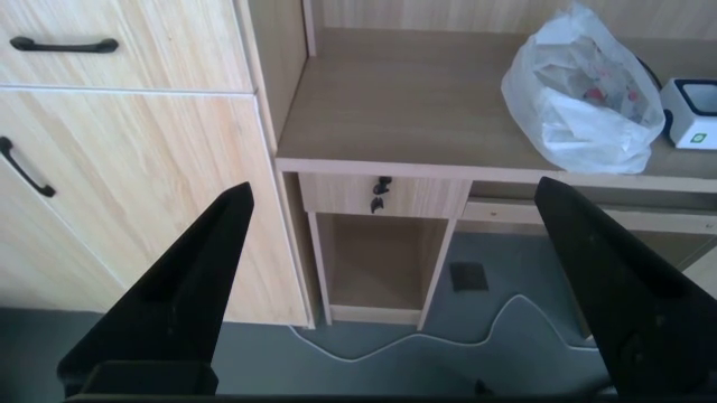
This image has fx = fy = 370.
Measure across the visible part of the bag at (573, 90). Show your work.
Real size ≈ 25.7 cm
Edges: (527, 41), (644, 165)
Size in the image = √((644 - 527)² + (165 - 41)²) = 170 px
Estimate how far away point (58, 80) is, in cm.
45.4
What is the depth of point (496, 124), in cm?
59.6
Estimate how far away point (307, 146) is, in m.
0.56
